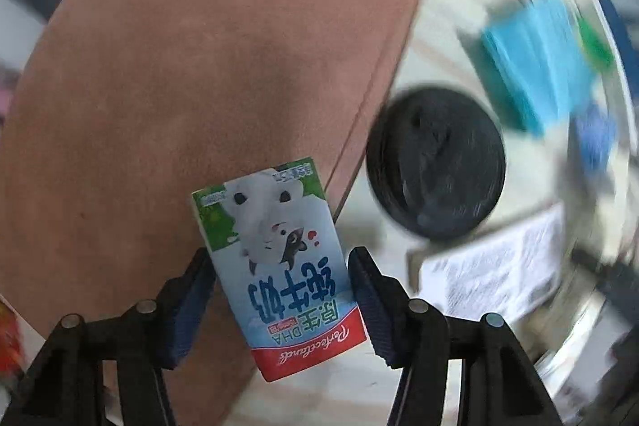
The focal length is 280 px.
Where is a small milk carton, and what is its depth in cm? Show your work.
Pixel: (267, 224)
Endpoints: (223, 290), (341, 248)
Size in the image = sqrt((341 - 223)^2 + (290 - 248)^2) = 125 px
Physical size ≈ 5.0 cm
Distance = focal length * physical size / size in the image = 280 * 5.0 / 125 = 11.2 cm
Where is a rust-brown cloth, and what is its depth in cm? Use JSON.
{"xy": [232, 37], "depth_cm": 16.0}
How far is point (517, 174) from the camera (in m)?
0.159
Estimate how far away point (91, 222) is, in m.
0.152
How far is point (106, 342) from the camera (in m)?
0.061
